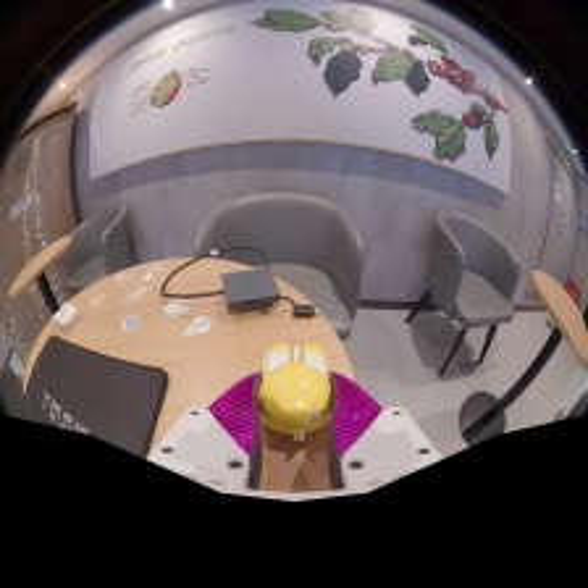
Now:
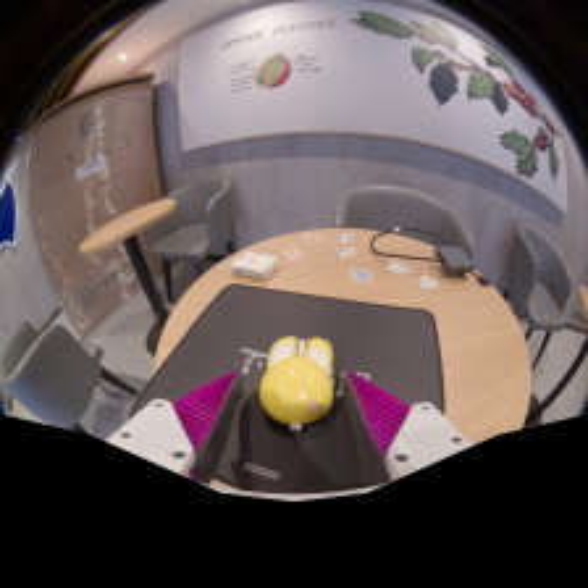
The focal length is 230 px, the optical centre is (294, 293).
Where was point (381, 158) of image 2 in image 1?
[266, 165]
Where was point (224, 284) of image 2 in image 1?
[50, 335]
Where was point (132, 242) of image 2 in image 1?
[42, 281]
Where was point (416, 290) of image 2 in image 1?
[175, 338]
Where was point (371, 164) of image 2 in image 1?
[256, 172]
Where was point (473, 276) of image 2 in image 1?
[289, 306]
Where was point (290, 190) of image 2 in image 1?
[179, 210]
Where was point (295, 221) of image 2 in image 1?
[188, 242]
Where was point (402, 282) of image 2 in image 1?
[166, 328]
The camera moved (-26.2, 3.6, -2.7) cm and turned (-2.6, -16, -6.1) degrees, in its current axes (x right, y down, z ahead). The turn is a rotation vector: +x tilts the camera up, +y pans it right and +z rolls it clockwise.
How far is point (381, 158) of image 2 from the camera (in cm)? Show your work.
Same point in image 1: (266, 165)
Lens distortion: too large to triangulate
Depth ≈ 104.6 cm
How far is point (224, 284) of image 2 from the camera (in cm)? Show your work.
Same point in image 1: (50, 335)
Lens distortion: too large to triangulate
Depth ≈ 34.6 cm
